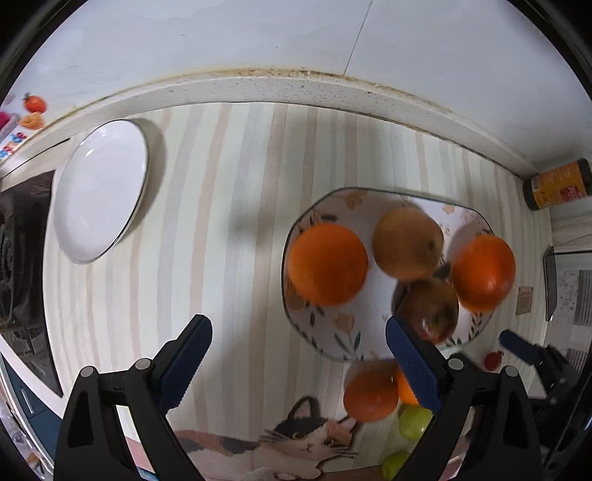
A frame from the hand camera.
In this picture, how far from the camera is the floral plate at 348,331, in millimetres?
201 mm.

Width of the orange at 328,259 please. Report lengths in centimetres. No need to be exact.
6 cm.

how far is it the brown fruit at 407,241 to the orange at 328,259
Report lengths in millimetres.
64 mm.

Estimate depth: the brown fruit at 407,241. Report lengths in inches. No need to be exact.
6 in.

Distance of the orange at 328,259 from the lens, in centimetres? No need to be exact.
15 cm.

